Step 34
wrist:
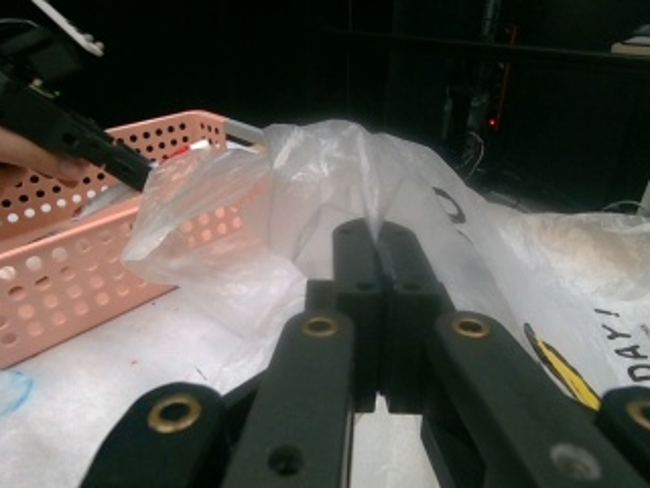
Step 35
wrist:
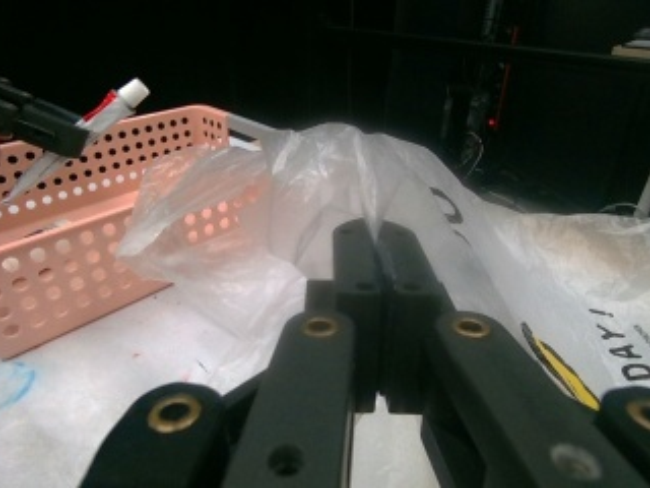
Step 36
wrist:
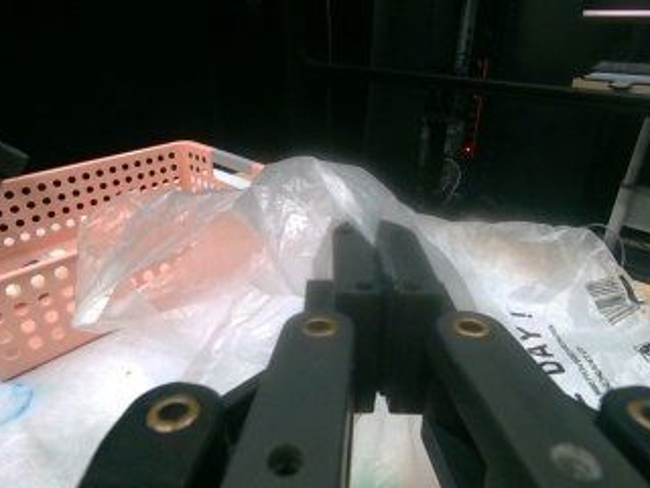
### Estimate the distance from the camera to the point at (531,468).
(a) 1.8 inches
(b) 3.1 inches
(a) 1.8 inches

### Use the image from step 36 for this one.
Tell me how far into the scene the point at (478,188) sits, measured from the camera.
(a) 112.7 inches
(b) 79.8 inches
(b) 79.8 inches

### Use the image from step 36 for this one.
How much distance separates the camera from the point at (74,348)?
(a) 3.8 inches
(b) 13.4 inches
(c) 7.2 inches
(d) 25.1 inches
(b) 13.4 inches

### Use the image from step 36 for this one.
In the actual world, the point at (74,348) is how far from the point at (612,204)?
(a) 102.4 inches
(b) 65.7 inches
(b) 65.7 inches

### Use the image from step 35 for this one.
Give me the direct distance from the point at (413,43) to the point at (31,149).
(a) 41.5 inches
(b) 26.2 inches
(a) 41.5 inches

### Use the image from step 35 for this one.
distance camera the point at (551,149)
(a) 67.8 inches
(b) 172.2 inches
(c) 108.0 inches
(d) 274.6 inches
(a) 67.8 inches

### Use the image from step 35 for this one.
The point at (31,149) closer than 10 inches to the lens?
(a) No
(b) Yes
(a) No

